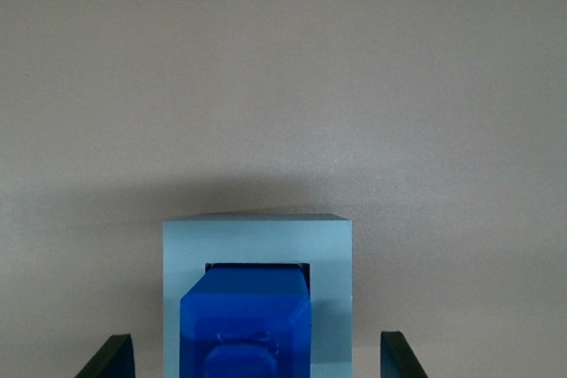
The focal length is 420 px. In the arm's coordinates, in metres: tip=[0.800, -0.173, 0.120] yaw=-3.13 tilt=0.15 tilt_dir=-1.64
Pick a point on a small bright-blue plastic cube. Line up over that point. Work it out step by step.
Small bright-blue plastic cube: pixel (244, 369)
Spot straight below the gripper: (261, 330)
Gap right in the picture: about -0.003 m
Gap up in the picture: about -0.004 m
Picture right, in the arm's axes = (cos(yaw), sin(yaw)) = (cos(-3.13), sin(-3.13)) = (-1.000, -0.012)
Picture up, in the arm's axes = (-sin(yaw), cos(yaw)) = (0.012, -1.000)
Move = gap right * picture right + gap up * picture up = -0.003 * (-1.000, -0.012) + (-0.004) * (0.012, -1.000) = (0.003, 0.004) m
Goal = tip + move = (0.800, -0.173) + (0.003, 0.004) = (0.803, -0.169) m
Distance to move = sqrt(0.003^2 + 0.004^2) = 0.005 m
Lined up already (within 0.02 m)? 0.005 < 0.02, so yes
